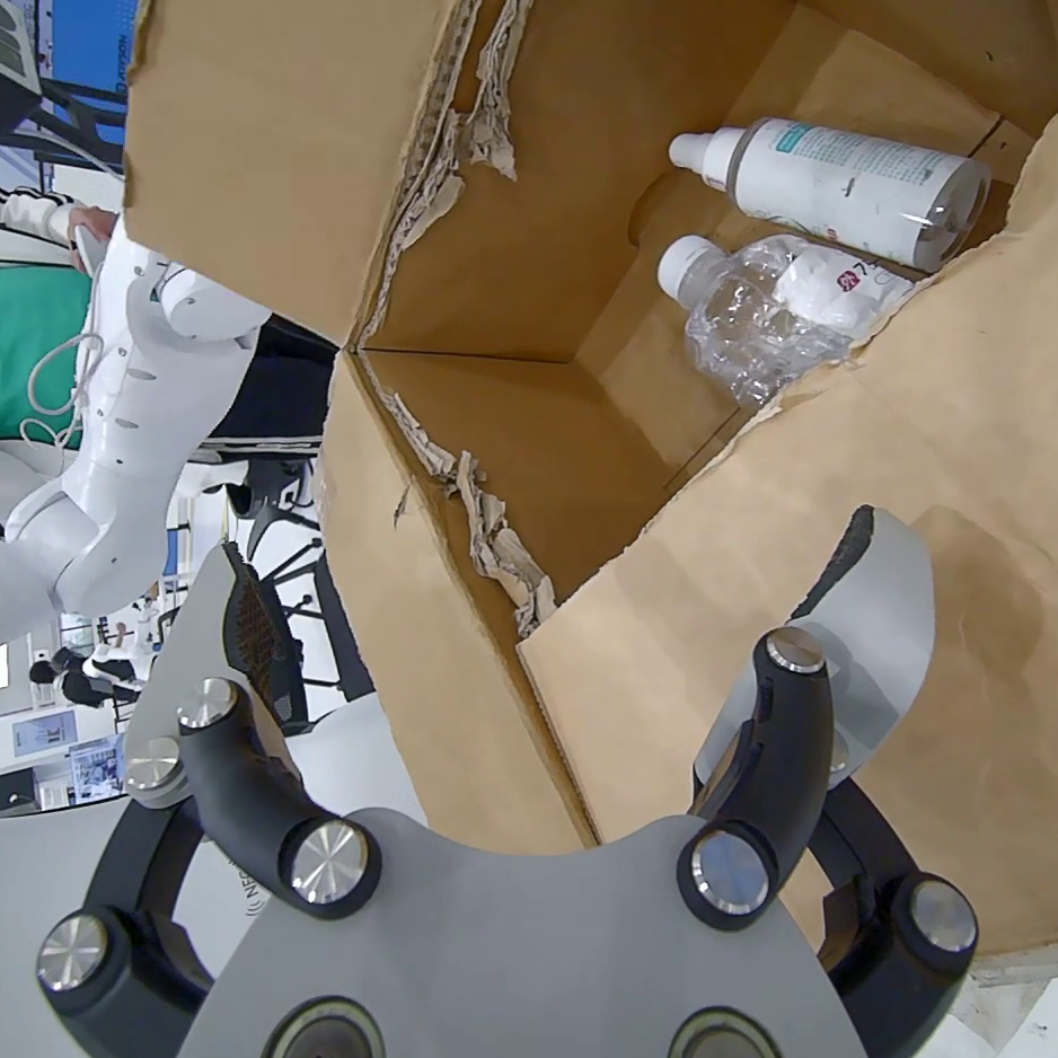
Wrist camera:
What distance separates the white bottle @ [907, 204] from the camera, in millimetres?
Around 186 mm.

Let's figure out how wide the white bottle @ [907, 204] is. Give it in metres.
0.039 m wide.

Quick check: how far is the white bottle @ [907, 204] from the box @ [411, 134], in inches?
7.6 in or so.

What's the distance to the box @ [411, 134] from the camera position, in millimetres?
215 mm or so.

